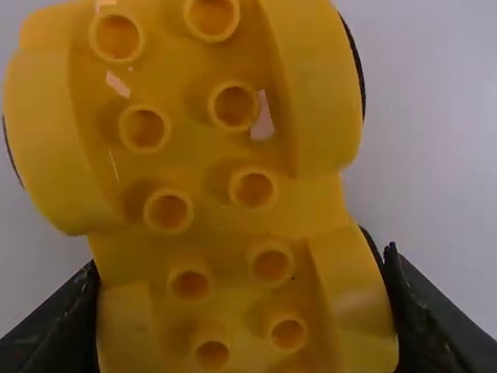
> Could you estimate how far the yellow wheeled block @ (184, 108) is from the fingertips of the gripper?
~4.8 cm
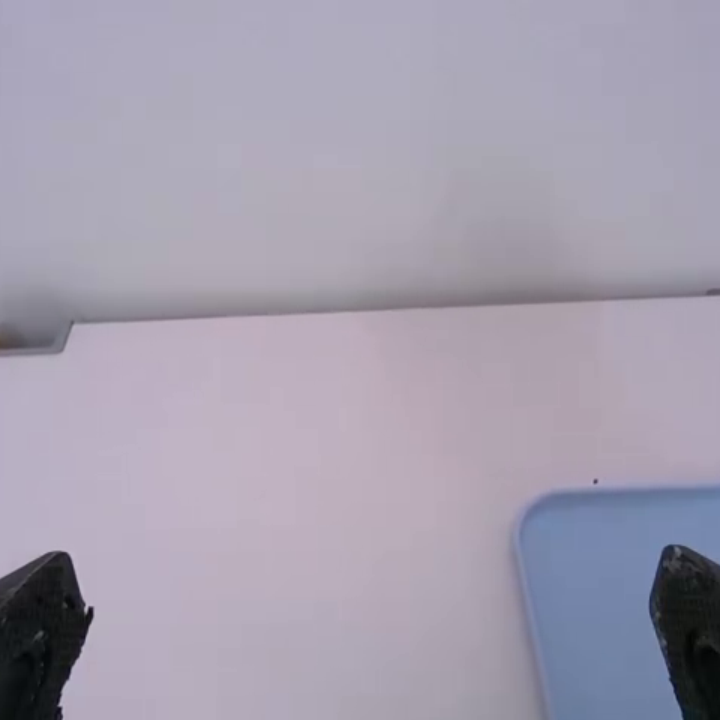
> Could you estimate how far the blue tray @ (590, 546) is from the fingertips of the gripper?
~29.3 cm
